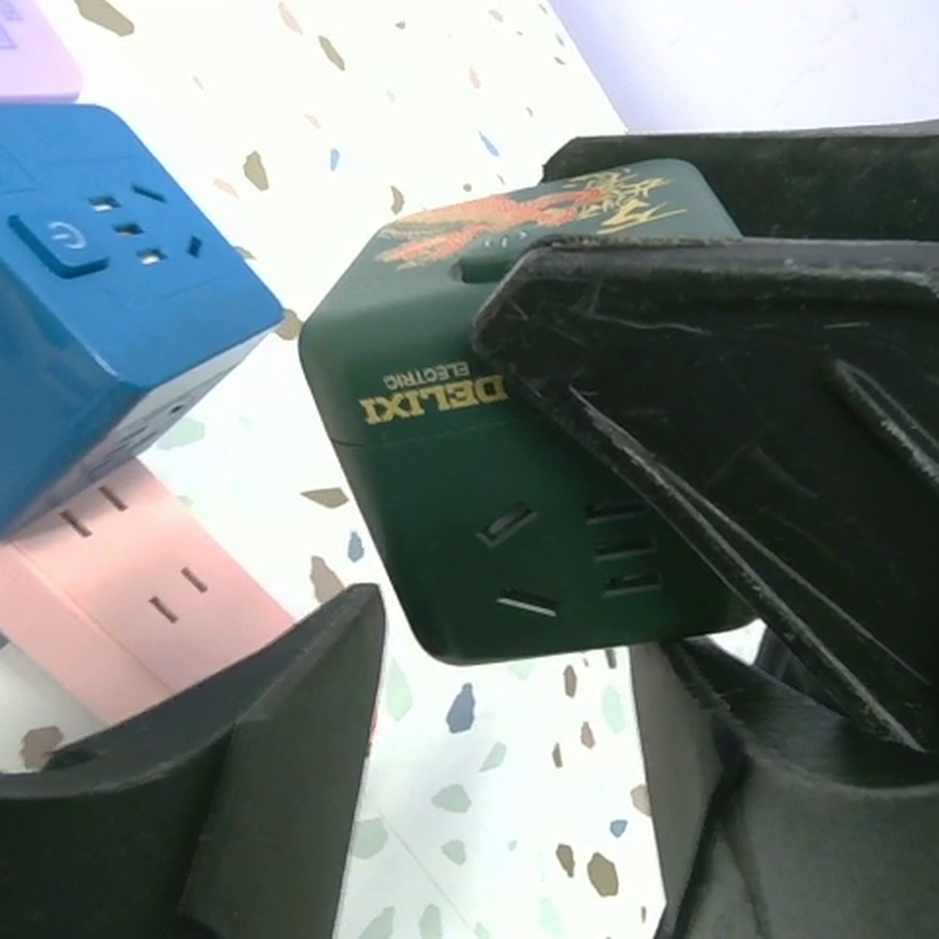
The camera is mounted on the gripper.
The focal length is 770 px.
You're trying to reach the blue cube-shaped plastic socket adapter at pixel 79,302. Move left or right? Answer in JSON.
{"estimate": "left"}
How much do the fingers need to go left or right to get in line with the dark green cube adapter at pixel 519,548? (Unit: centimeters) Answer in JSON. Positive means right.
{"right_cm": 0.4}
